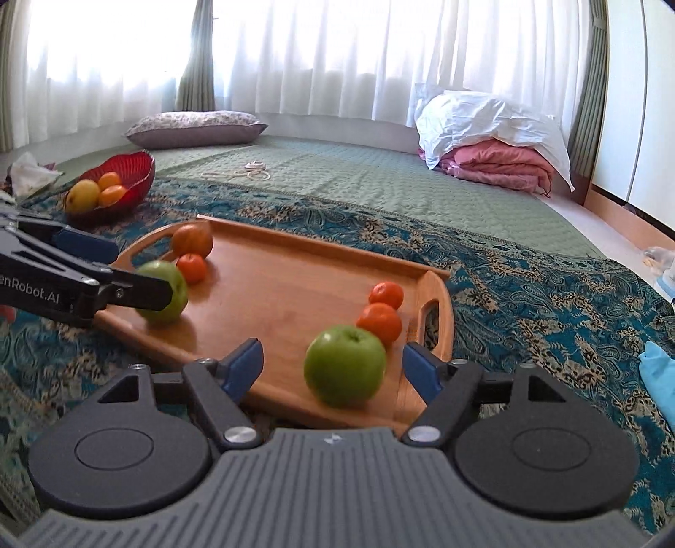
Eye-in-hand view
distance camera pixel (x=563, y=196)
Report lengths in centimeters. 130.5 centimeters
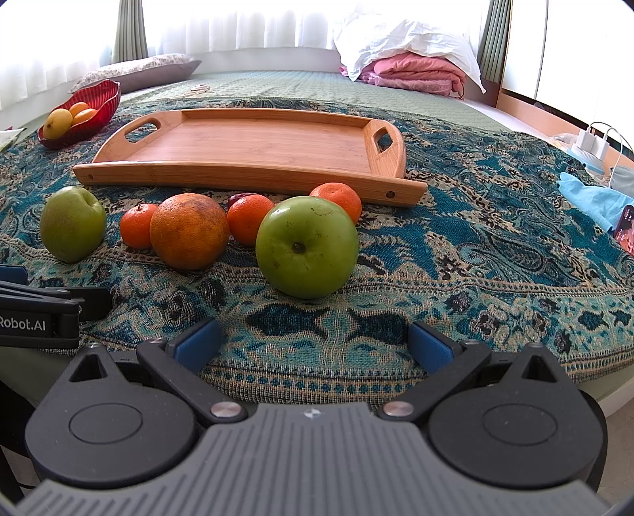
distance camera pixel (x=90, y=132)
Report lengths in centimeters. 42.3 centimeters
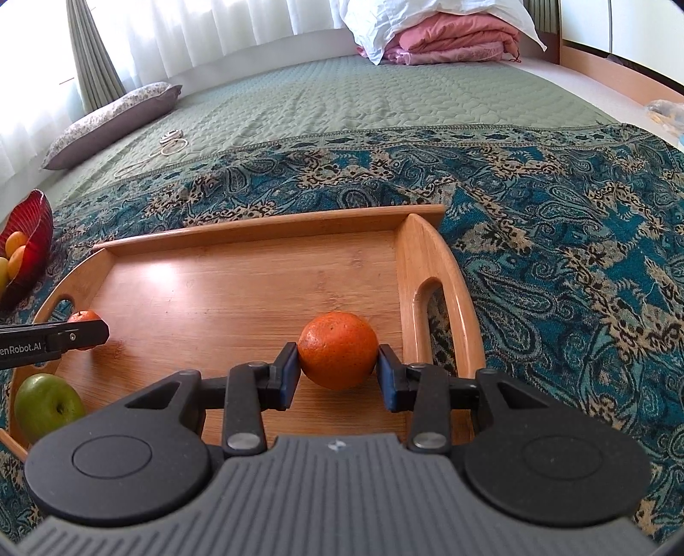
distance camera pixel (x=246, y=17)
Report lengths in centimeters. 105.7 centimeters
